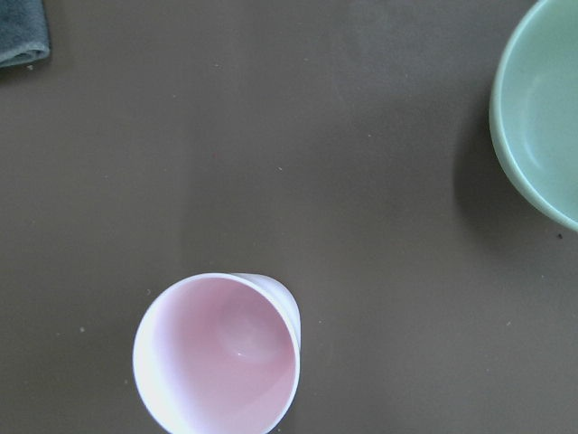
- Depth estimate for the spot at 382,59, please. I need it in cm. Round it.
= 26
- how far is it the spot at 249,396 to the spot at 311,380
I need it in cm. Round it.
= 6
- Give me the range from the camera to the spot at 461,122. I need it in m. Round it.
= 0.25
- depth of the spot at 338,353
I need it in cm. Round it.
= 26
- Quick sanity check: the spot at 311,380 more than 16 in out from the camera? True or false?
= false
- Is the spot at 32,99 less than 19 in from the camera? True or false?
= true
